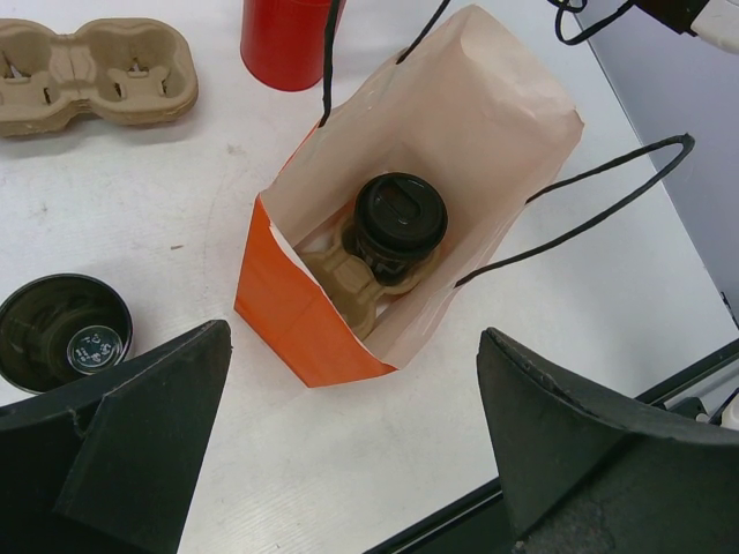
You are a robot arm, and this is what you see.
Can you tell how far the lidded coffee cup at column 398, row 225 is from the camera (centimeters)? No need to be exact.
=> Roughly 41 centimeters.
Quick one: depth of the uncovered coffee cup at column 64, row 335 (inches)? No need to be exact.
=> 15 inches.
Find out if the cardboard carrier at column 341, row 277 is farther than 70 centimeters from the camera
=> Nope
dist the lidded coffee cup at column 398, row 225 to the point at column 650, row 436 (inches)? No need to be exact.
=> Best guess: 14 inches.
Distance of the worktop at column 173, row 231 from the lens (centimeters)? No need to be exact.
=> It's about 46 centimeters away.
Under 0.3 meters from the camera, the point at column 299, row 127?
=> Nope
